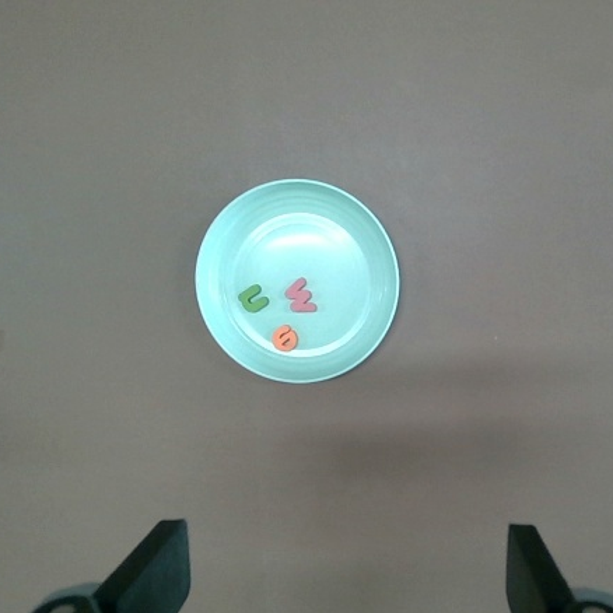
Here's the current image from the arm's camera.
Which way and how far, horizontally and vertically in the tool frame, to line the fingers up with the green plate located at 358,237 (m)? You'd move 0.015 m to the left and 0.116 m up.
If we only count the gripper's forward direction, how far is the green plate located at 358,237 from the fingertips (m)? Roughly 0.393 m ahead of the tips.
